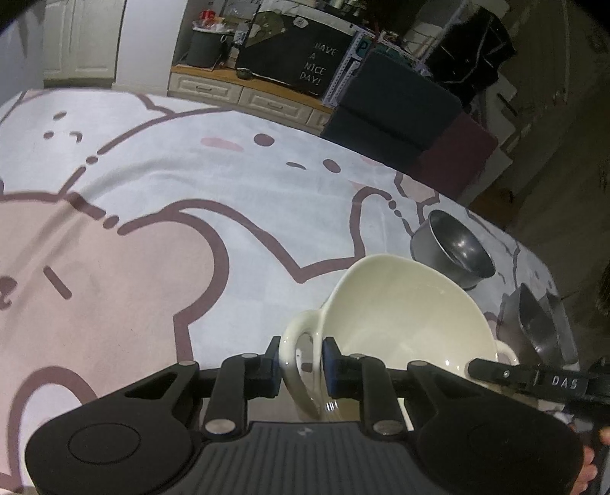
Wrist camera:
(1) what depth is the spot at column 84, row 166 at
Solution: About 0.6 feet.
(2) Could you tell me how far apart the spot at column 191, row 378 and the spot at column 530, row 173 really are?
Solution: About 11.2 feet.
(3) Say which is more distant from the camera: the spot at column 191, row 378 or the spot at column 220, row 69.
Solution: The spot at column 220, row 69.
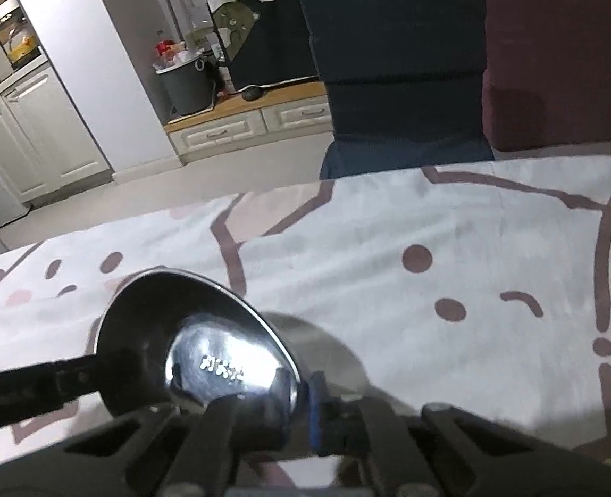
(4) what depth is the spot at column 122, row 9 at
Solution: About 5.0 feet.
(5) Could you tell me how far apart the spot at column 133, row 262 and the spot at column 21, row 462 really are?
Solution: About 0.9 feet.
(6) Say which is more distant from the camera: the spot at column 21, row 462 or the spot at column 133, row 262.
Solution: The spot at column 133, row 262.
